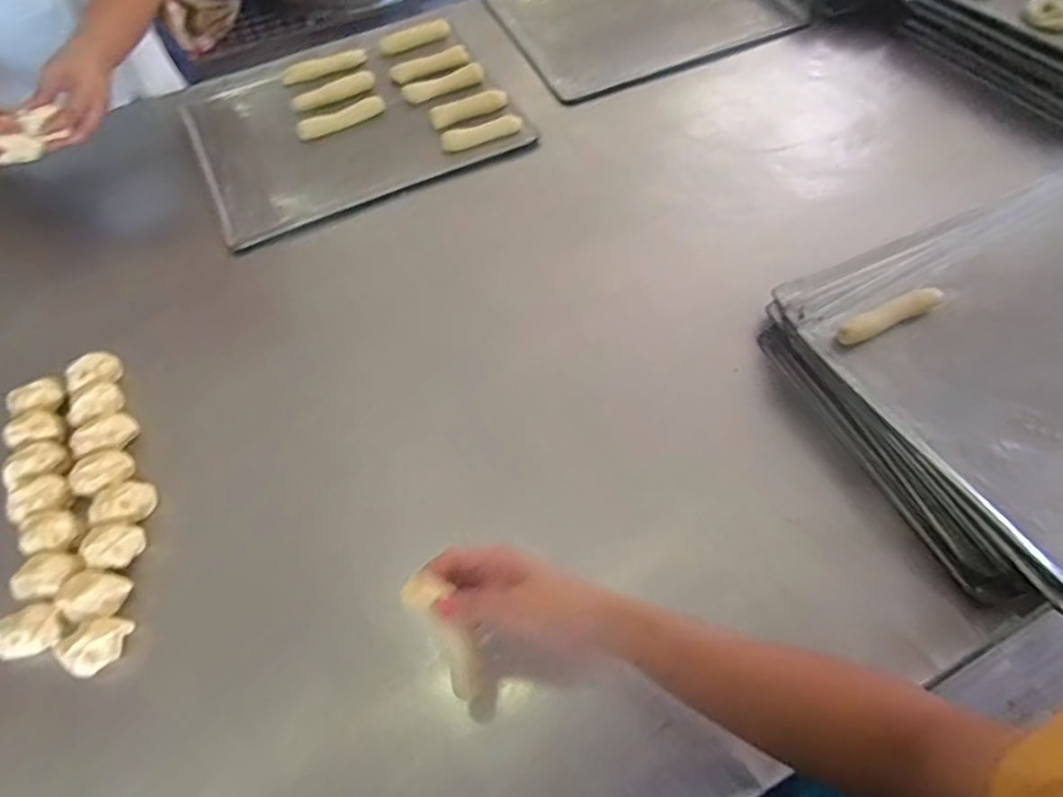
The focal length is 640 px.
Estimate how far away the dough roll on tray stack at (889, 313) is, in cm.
64.8
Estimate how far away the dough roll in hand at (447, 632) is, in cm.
47.2
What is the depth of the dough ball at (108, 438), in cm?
67.0
